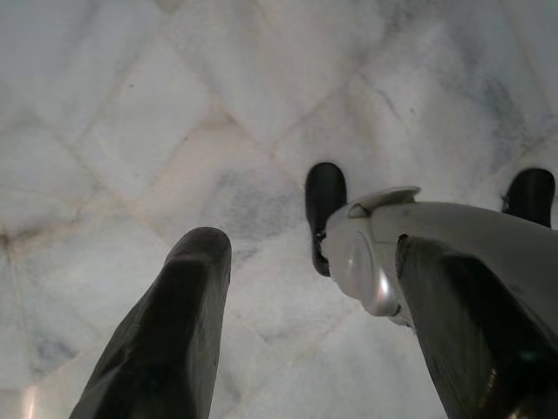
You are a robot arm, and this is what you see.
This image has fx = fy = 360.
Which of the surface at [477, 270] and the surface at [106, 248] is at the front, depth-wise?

surface at [477, 270]

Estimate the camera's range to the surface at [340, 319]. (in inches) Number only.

25.7

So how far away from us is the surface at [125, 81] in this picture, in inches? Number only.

24.0

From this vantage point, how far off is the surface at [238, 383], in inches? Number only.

27.0

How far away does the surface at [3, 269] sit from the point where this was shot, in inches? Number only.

26.7

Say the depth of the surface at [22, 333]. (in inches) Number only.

27.4

